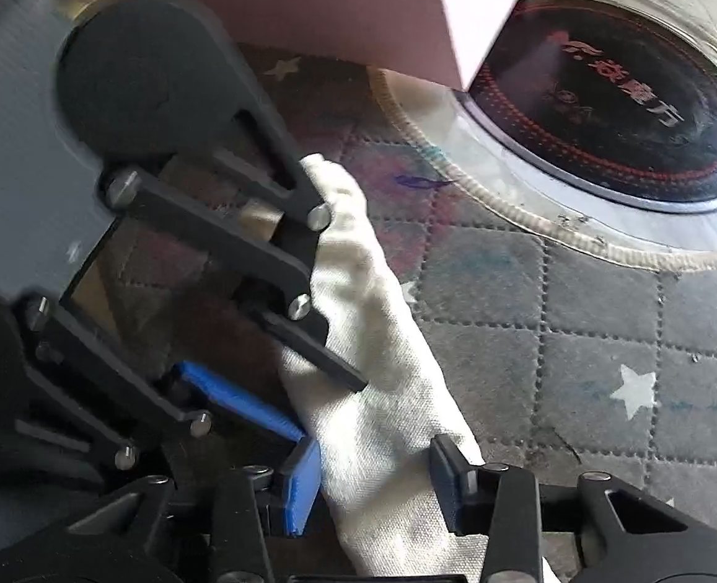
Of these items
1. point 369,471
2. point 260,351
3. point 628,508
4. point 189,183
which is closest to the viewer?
point 628,508

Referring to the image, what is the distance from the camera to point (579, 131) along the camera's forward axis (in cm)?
22.9

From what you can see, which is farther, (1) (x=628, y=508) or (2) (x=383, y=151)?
(2) (x=383, y=151)

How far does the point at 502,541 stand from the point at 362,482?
3.33 inches

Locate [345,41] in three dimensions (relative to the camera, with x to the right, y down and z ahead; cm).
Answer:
(-0.8, -14.6, 24.4)

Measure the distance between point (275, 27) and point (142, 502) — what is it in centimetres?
27.4

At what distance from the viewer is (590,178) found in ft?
0.70

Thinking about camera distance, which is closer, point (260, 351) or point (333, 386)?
point (333, 386)

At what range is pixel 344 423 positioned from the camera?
0.15 m

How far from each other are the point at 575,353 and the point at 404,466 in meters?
0.09

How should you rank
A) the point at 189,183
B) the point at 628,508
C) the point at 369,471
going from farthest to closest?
the point at 189,183 → the point at 369,471 → the point at 628,508

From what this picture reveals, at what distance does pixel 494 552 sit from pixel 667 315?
6.68 inches

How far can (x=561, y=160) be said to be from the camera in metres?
0.22

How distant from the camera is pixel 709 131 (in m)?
0.22

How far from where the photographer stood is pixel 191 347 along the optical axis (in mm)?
205

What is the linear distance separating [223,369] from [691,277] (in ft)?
0.73

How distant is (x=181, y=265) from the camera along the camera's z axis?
8.85 inches

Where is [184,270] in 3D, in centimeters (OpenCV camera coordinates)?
(-8.7, -1.1, 22.3)

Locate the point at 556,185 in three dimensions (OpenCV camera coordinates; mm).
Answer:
(98, -55, 214)

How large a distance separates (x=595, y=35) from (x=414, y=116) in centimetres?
16.7

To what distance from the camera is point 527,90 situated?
247 millimetres

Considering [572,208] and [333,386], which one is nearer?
[333,386]

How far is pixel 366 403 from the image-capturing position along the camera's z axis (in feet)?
0.49
